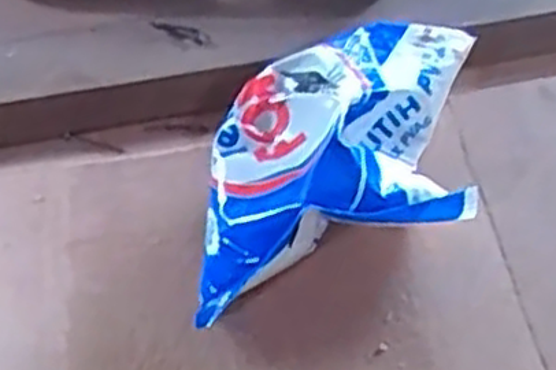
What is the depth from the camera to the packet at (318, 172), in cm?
40.8
